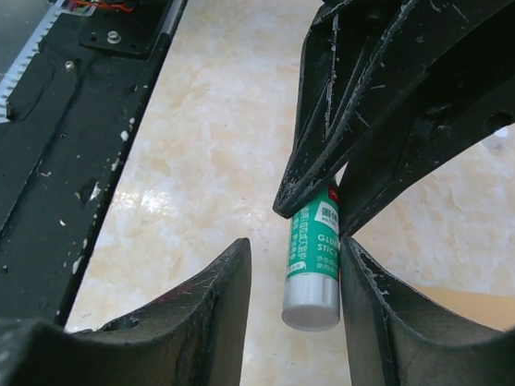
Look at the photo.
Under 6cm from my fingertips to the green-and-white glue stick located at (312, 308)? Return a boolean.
True
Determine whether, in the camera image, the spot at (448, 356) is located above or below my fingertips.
Below
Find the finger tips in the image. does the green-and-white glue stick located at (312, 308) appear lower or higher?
Lower
